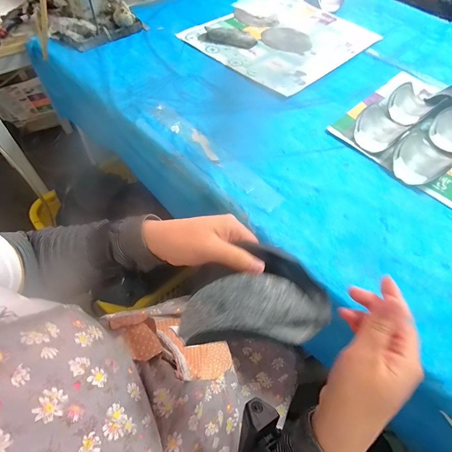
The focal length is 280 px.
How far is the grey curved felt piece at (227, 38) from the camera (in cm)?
79.0
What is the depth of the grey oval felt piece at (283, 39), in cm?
84.0
